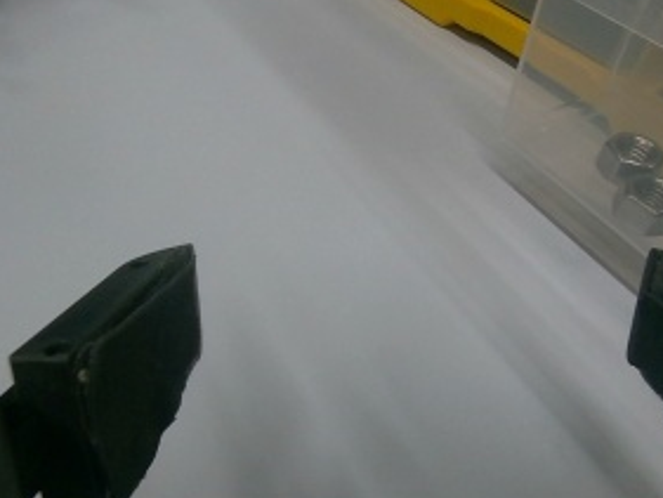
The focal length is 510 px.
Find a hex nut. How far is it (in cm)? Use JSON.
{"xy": [633, 156], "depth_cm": 16.6}
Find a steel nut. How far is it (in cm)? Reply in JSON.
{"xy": [650, 201], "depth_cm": 16.7}
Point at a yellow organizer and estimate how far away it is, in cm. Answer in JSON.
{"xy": [449, 1], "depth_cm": 32.3}
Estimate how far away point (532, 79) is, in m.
0.189
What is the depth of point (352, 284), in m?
0.182
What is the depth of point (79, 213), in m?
0.192
